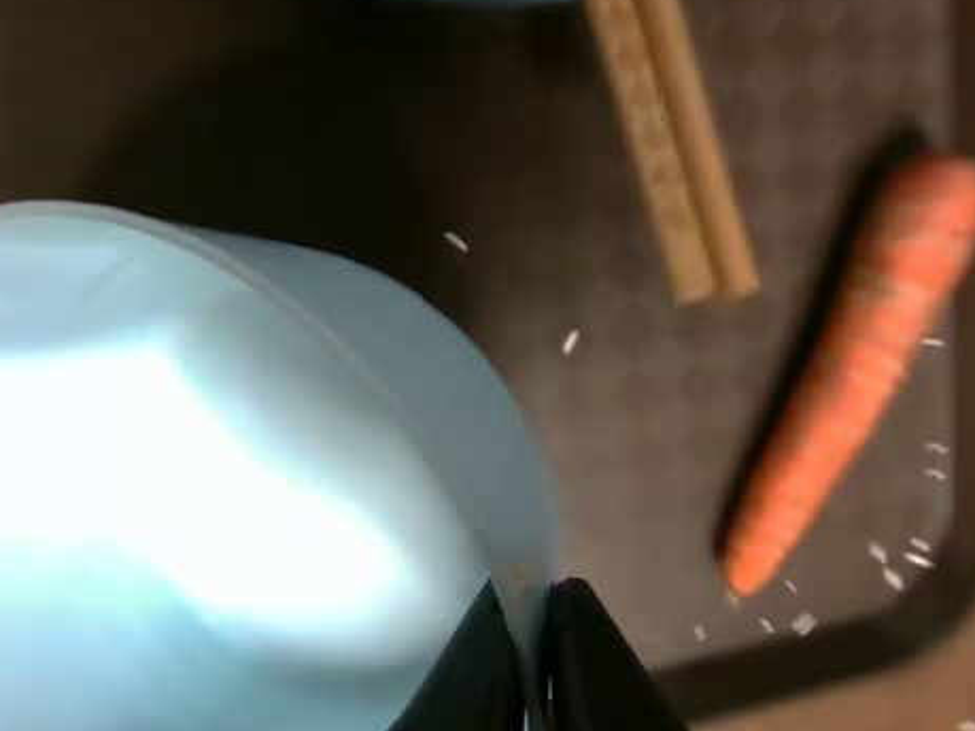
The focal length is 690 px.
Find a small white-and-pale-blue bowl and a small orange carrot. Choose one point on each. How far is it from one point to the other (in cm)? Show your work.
Small white-and-pale-blue bowl: pixel (166, 474), depth ≈ 13.7 cm
Small orange carrot: pixel (863, 355), depth ≈ 17.6 cm
Gap in the image plane ≈ 16.0 cm
Depth gap = 17.6 - 13.7 = 3.9 cm
Total distance = √(gap in the image plane² + depth gap²) = √(16.0² + 3.9²) = 16.5 cm
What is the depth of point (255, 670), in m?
0.141
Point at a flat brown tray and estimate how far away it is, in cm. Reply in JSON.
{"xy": [695, 474], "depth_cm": 19.7}
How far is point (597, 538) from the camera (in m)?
0.193
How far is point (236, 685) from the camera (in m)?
0.139
